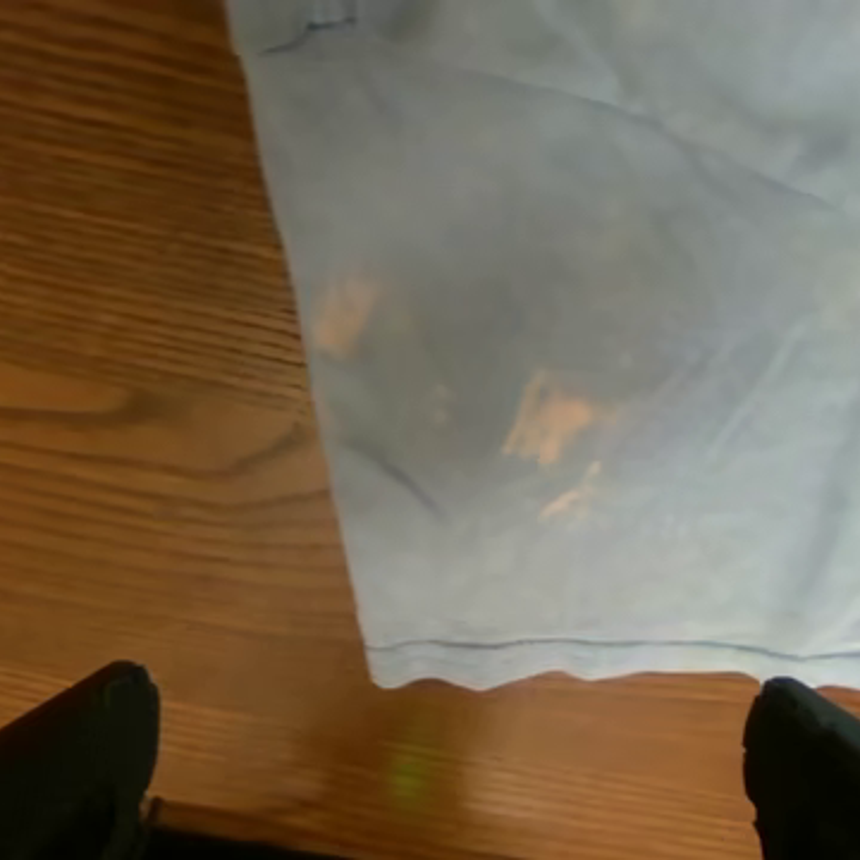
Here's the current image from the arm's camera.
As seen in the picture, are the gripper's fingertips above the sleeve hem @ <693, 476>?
No.

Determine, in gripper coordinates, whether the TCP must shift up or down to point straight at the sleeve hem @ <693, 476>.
To aim directly at the sleeve hem @ <693, 476>, the end effector must shift, in its own frame, down.

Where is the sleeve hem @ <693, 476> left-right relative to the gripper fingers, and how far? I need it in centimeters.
The side-to-side move that centers the gripper on the sleeve hem @ <693, 476> is 5.8 centimeters right.

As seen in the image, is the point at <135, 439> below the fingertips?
No.

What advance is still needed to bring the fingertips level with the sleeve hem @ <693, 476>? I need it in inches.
Along where the gripper points, the separation between its tips and the sleeve hem @ <693, 476> is 3.7 inches.

